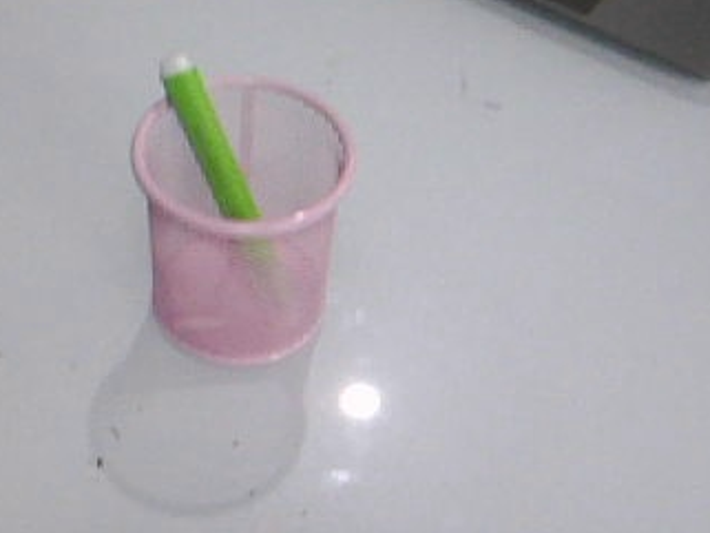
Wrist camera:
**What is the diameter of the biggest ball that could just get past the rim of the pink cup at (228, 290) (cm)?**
8

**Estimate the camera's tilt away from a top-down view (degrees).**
40

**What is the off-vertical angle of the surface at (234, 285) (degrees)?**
3

